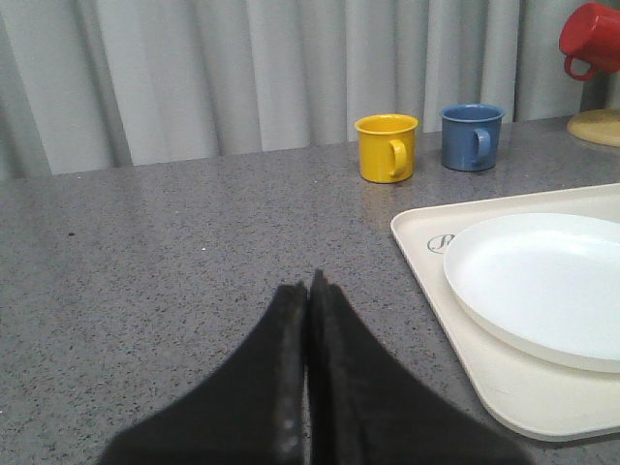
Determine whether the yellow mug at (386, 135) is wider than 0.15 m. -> No.
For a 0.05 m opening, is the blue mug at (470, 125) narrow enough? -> No.
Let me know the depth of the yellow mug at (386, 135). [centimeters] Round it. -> 55 cm.
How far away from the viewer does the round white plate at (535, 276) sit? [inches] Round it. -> 15 in.
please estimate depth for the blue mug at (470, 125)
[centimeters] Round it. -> 56 cm.
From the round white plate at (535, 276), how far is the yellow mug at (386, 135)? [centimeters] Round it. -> 24 cm.
